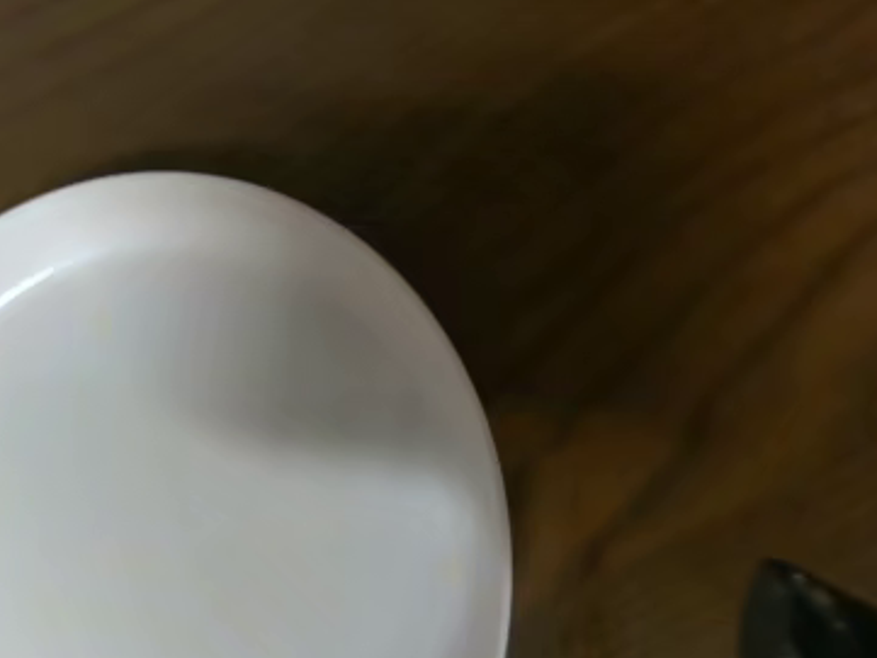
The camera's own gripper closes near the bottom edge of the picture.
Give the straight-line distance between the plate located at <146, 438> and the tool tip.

12 centimeters

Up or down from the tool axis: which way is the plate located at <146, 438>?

down

